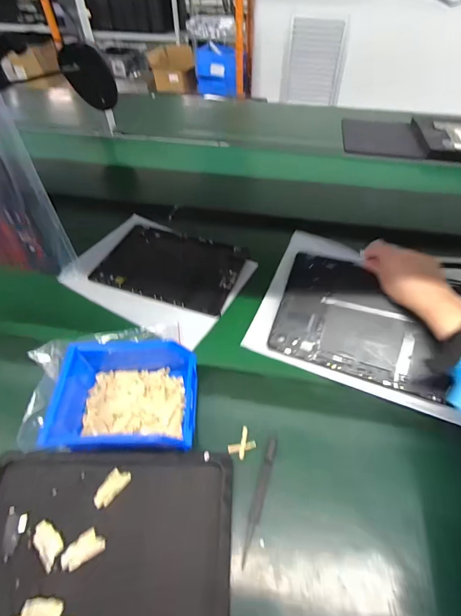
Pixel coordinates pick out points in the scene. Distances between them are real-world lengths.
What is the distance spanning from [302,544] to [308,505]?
0.104ft

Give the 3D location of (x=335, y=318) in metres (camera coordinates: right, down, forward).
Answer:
(0.145, 0.010, 0.461)

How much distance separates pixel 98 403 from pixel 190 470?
134 millimetres

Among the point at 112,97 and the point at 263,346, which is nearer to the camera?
the point at 263,346

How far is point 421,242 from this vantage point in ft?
1.967

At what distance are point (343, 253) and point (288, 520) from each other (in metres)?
0.338

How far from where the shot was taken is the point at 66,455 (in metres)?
0.397

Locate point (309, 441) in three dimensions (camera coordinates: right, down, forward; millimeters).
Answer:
(90, 145, 398)

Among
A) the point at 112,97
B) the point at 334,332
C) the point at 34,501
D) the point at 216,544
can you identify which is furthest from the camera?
the point at 112,97

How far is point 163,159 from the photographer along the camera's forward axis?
1.237 m

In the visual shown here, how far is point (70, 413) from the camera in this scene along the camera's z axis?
0.394 meters

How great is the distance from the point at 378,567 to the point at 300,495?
0.085 meters

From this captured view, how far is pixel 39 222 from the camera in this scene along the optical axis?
11.62 inches

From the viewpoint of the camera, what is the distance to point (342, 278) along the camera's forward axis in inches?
18.76

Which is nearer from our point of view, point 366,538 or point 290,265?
point 366,538

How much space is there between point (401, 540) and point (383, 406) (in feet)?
0.394

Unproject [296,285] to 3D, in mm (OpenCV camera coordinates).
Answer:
(99, -38, 492)

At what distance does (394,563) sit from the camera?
1.113 ft

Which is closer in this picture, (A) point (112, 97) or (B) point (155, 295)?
(B) point (155, 295)

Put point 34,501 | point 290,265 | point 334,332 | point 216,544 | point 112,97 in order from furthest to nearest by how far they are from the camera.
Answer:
1. point 112,97
2. point 290,265
3. point 334,332
4. point 34,501
5. point 216,544

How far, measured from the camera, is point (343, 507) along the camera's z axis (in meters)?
0.364

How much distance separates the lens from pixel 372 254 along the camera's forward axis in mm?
444
